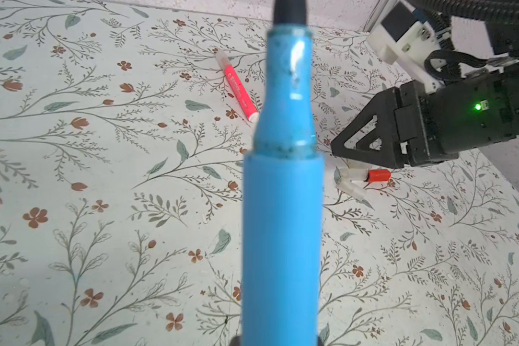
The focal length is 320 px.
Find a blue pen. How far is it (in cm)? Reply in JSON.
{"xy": [284, 163], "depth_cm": 5.5}
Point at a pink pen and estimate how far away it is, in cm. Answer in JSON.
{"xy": [249, 109], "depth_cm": 42.6}
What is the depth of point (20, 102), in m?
0.317
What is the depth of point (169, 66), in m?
0.435
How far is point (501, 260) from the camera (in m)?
0.451
